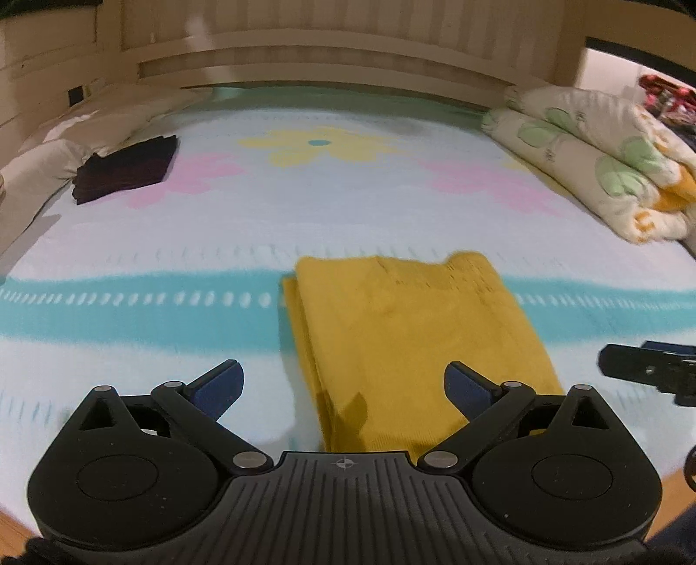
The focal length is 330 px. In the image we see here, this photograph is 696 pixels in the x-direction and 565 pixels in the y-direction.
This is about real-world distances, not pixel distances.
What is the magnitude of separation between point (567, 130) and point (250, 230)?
0.76 metres

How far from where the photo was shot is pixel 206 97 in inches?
36.41

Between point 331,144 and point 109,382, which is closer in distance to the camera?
point 109,382

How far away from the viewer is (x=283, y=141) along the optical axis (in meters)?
0.62

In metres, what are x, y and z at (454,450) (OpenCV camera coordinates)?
(0.025, 0.036, 0.065)

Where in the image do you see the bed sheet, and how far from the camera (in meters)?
[174, 243], 0.339 meters

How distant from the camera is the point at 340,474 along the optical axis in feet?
0.19

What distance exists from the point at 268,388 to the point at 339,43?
1.16 meters

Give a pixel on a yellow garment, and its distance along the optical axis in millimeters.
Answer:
[413,339], 236 millimeters

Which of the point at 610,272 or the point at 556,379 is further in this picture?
the point at 610,272

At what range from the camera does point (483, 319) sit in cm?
25.2

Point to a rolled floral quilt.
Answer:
(609, 157)

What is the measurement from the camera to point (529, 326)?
0.819 feet

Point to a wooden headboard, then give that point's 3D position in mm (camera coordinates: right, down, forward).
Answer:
(326, 60), at (-66, -842, 949)

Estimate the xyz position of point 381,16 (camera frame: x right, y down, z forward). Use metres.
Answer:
(0.133, -0.998, 0.844)

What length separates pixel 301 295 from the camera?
25.6 cm

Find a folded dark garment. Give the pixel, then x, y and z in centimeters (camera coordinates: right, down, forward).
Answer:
(126,167), at (-41.2, -24.1, 47.9)

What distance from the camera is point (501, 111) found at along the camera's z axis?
0.77 m

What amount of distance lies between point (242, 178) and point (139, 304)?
0.943 feet

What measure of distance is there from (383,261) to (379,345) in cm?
9.9

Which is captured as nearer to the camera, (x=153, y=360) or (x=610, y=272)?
(x=153, y=360)

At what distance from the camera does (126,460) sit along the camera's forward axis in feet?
0.17
